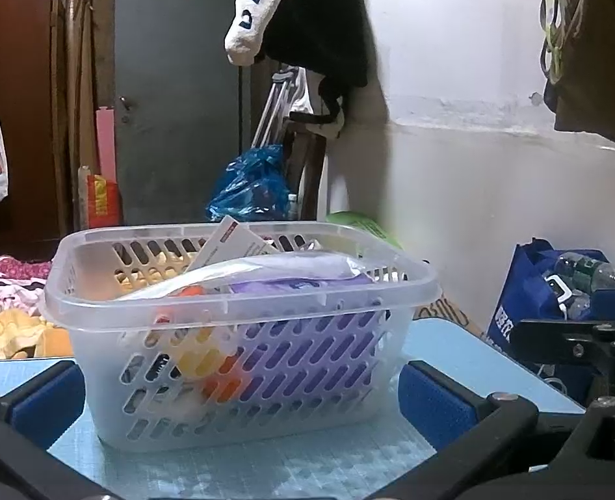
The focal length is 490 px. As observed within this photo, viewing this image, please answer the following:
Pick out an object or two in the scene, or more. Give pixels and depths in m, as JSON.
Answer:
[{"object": "light-blue bench", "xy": [273, 470], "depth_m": 0.316}]

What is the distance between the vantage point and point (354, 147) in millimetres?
1600

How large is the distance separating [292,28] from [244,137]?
1586 millimetres

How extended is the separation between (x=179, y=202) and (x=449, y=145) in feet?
6.330

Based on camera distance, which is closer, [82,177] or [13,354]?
[13,354]

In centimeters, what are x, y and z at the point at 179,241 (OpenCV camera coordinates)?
(-11.9, -0.8, 44.1)

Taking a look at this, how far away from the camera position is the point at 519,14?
2.929ft

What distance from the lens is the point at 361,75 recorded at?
1443 mm

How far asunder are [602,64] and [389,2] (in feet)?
3.095

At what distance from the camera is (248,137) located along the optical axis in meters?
2.851

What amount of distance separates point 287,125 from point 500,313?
1302 mm

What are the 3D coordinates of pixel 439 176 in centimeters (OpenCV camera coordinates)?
(34.7, -19.0, 122.5)

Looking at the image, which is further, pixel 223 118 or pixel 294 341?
pixel 223 118

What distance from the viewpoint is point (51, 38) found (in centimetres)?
196.0

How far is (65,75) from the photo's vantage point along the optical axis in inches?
89.75

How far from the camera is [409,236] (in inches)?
53.97

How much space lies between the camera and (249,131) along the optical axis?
2.828m

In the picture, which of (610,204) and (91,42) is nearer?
(610,204)
